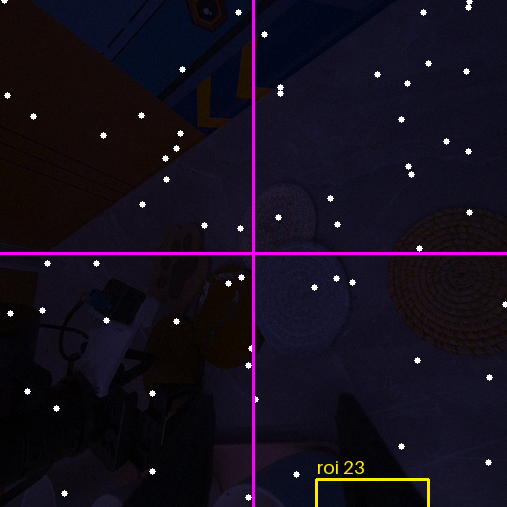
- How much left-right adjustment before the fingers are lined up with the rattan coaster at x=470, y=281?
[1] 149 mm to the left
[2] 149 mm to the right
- [2]
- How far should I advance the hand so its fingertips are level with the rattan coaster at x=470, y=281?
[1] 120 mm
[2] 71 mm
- [1]
